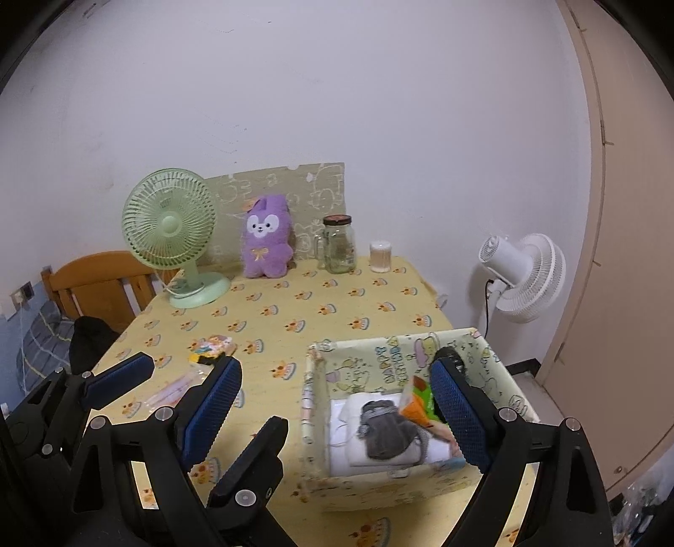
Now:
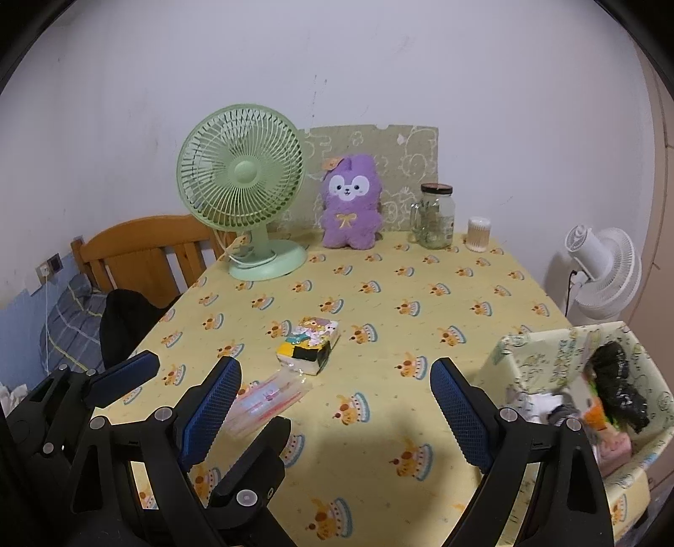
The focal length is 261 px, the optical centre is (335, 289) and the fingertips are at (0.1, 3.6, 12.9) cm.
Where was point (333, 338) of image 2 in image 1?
[228, 349]
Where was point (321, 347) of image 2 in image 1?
[217, 355]
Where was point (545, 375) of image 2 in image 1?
[376, 377]
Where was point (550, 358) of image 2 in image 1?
[372, 362]
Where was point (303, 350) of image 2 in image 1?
[205, 358]
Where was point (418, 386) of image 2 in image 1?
[285, 386]
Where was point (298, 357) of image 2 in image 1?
[202, 363]
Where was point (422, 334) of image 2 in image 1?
[299, 346]
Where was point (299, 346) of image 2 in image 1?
[203, 355]
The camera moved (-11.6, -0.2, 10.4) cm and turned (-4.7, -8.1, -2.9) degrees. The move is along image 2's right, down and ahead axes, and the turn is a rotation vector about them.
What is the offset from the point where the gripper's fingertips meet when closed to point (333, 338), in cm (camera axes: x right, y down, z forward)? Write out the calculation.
Match in image 1: (228, 349)
Lens distortion: too large to triangulate
Estimated depth ≈ 31.3 cm
Right of the camera = (x - centre x) · depth / focal length = (333 - 335) · 31.3 / 261 = -0.2 cm
Down from the camera = (y - centre y) · depth / focal length = (338 - 289) · 31.3 / 261 = 5.9 cm
Offset = (right, down, depth) - fingertips = (-0.2, 5.9, 31.3) - (0.1, 3.6, 12.9) = (-0.3, 2.3, 18.4) cm
Would closing now pinch that exact spot? no
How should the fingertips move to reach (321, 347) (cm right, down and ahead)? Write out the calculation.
Match in image 1: (217, 355)
Lens distortion: too large to triangulate
Estimated depth ≈ 28.8 cm
Right of the camera = (x - centre x) · depth / focal length = (321 - 335) · 28.8 / 261 = -1.5 cm
Down from the camera = (y - centre y) · depth / focal length = (347 - 289) · 28.8 / 261 = 6.4 cm
Offset = (right, down, depth) - fingertips = (-1.5, 6.4, 28.8) - (0.1, 3.6, 12.9) = (-1.6, 2.8, 15.9) cm
Would closing now pinch that exact spot? no
